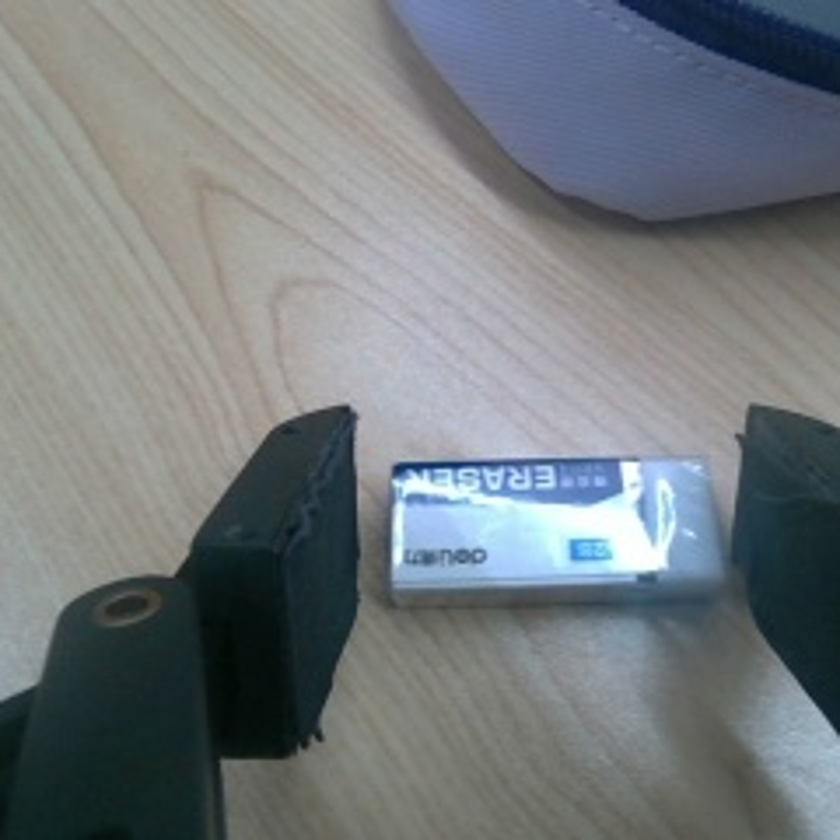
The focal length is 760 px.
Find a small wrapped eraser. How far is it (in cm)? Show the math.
Pixel: (551, 530)
Edge pixels: (390, 532), (719, 532)
Span in pixels = 719 − 390 = 329 px
Physical span ≈ 4.2 cm
Distance from the camera = focal length × physical span ÷ span in pixels = 760 × 4.2 ÷ 329 = 9.7 cm
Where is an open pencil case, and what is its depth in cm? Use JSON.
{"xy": [792, 106], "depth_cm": 10.8}
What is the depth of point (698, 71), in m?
0.107
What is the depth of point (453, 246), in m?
0.132
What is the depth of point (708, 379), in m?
0.121
